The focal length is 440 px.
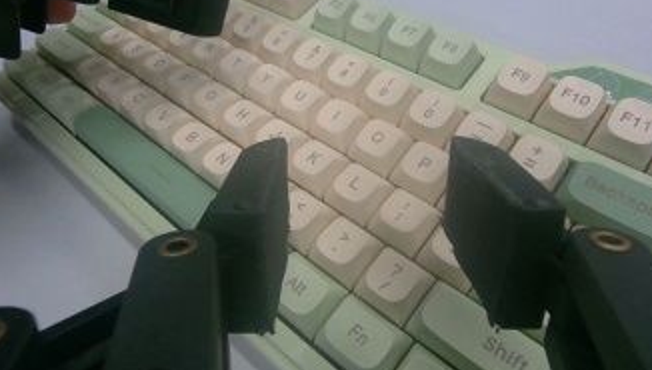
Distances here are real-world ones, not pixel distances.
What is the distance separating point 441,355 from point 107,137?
15.1cm

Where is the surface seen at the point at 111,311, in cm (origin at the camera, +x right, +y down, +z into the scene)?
(-3.4, 2.0, 6.9)

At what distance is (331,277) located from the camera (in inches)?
5.28

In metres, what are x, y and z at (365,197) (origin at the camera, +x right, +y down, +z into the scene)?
(0.013, 0.004, 0.141)

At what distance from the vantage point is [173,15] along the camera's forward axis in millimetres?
160

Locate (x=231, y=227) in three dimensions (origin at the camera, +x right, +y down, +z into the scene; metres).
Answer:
(-0.016, 0.007, 0.074)

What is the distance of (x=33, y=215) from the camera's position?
198 millimetres

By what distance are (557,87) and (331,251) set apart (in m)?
0.092

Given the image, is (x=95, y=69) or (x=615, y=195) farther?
(x=95, y=69)

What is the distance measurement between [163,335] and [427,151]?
0.110 m

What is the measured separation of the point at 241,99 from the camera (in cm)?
17.8

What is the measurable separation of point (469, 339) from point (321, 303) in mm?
41

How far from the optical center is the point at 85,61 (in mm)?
206

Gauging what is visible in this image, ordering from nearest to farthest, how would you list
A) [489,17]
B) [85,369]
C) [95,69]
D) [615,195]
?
[85,369] < [615,195] < [95,69] < [489,17]

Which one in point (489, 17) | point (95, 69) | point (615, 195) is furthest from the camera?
point (489, 17)

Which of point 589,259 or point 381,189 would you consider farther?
point 381,189

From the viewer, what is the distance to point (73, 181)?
0.206 meters

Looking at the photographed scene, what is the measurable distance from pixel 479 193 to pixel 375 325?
0.055 meters

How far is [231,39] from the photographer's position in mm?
198

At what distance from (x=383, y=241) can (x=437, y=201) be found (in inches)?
0.86

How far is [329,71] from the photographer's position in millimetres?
170

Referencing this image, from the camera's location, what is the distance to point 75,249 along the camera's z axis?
185 mm

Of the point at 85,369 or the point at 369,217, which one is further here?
the point at 369,217
